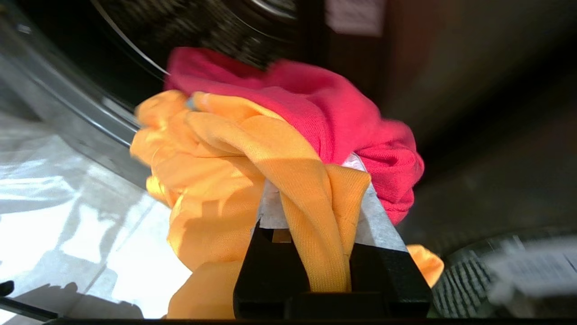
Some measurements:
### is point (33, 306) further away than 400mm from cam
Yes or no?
yes

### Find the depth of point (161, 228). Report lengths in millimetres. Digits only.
773

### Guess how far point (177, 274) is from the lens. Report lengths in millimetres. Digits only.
731

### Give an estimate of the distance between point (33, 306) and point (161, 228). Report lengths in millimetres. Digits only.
299

